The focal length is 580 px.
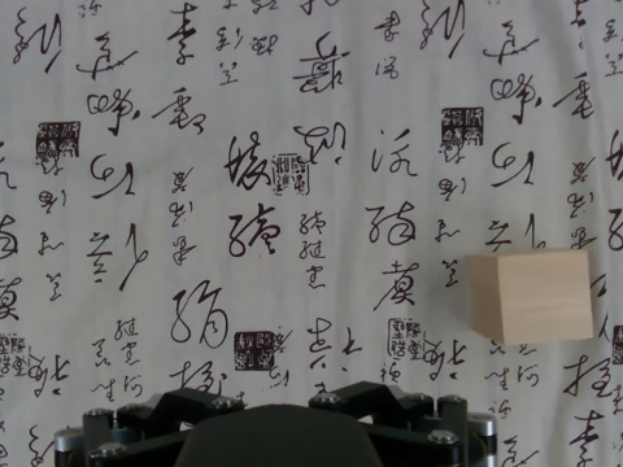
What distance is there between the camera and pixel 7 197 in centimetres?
42.5

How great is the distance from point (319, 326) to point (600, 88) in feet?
0.903

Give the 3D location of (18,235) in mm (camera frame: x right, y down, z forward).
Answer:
(-217, 1, 426)

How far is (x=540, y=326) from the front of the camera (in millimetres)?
394

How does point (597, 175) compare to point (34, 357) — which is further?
point (597, 175)

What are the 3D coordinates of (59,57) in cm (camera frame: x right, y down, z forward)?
(-18.6, -12.9, 42.6)

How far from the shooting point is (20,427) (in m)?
0.423

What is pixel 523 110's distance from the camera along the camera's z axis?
1.476 ft

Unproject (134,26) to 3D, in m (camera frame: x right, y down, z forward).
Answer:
(-0.131, -0.152, 0.429)

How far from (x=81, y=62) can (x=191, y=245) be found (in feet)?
0.515

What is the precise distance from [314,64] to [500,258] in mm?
193

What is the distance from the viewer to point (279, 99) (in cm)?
43.8

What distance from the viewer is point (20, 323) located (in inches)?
16.75

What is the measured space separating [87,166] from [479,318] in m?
0.308

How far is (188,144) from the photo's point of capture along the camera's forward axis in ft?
1.417

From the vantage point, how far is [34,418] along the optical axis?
0.424 meters

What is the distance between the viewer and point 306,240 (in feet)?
1.445

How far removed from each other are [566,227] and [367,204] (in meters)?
0.150

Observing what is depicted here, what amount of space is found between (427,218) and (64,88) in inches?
11.29

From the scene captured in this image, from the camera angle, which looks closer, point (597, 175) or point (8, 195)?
point (8, 195)
